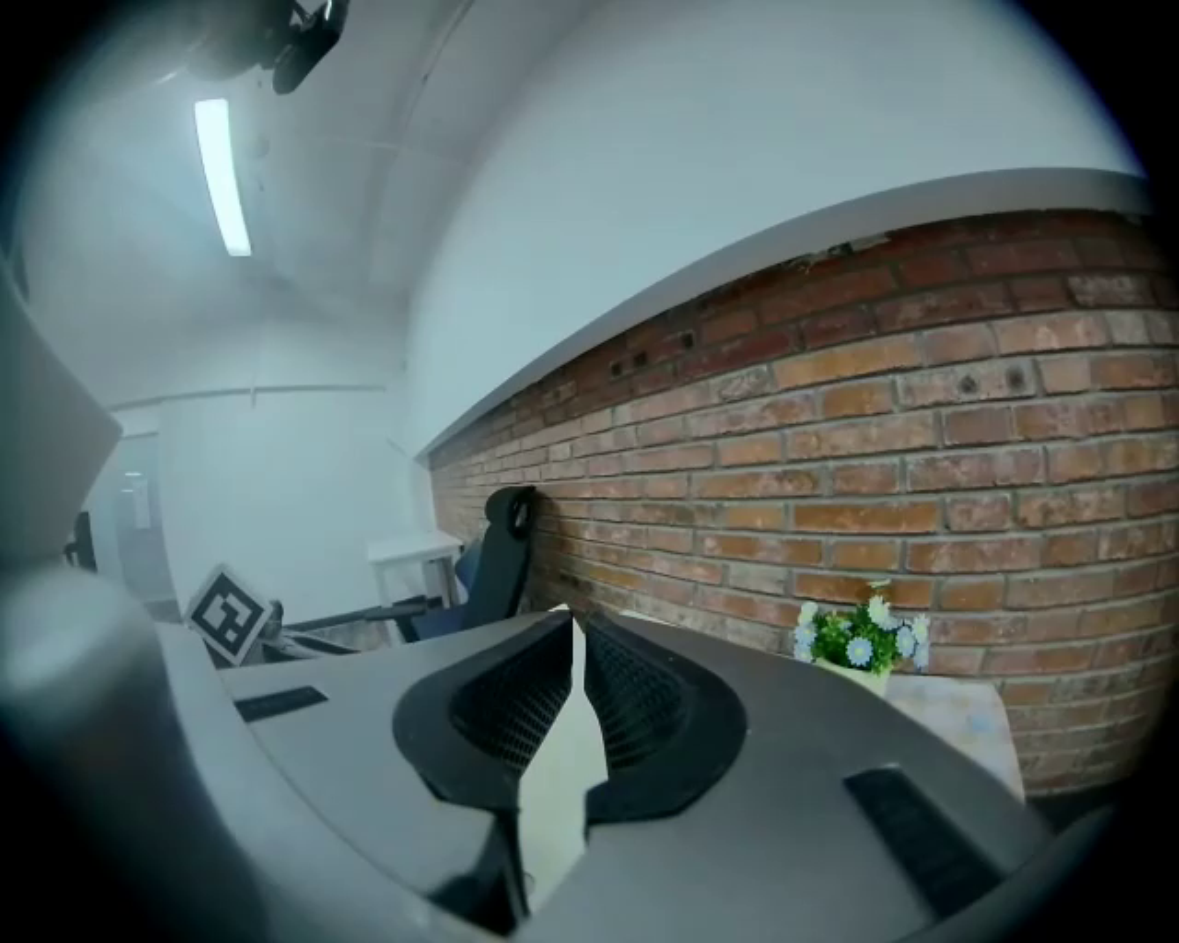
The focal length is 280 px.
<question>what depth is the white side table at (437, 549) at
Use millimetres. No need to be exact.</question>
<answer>1596</answer>
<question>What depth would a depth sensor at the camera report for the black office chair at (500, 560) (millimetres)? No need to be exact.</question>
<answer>847</answer>
